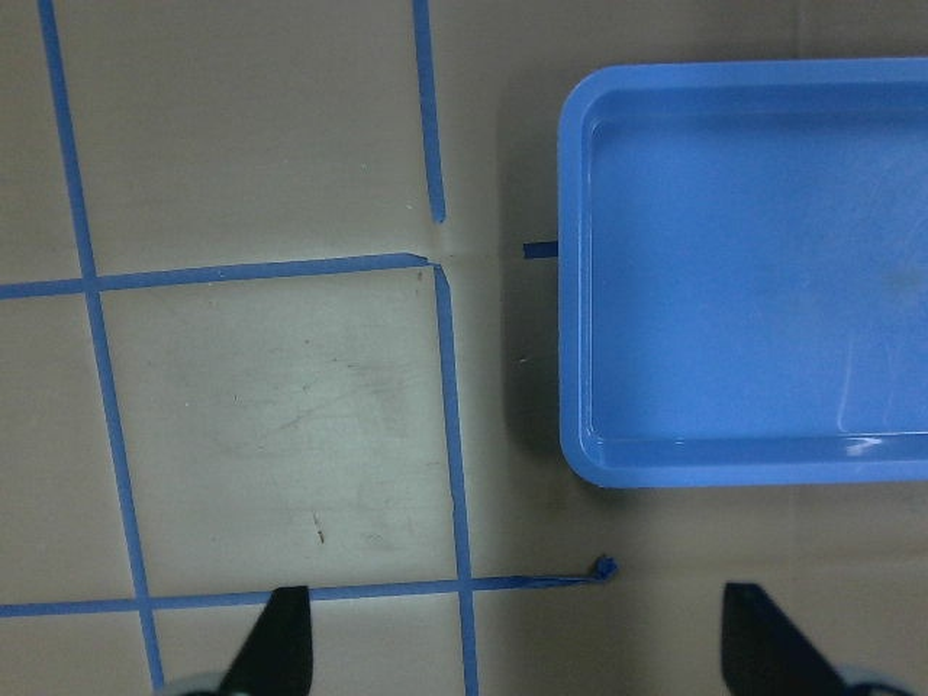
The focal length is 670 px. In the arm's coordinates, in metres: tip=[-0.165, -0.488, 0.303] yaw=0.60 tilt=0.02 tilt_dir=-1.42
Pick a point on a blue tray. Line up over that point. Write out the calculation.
Blue tray: at (746, 199)
Going straight down, the gripper lands at: (493, 373)
Gap right in the image ≈ 0.166 m
Gap up in the image ≈ 0.114 m
Image right, in the arm's axes = (cos(yaw), sin(yaw)) = (cos(0.60), sin(0.60)) = (0.825, 0.565)
Image up, in the arm's axes = (-sin(yaw), cos(yaw)) = (-0.565, 0.825)
Move = gap right * image right + gap up * image up = 0.166 * (0.825, 0.565) + 0.114 * (-0.565, 0.825) = (0.073, 0.188) m
New position = tip + move = (-0.165, -0.488) + (0.073, 0.188) = (-0.092, -0.300) m
Length of the move = sqrt(0.073^2 + 0.188^2) = 0.202 m
Lined up to begin with (within 0.02 m)? 0.202 >= 0.02, so no
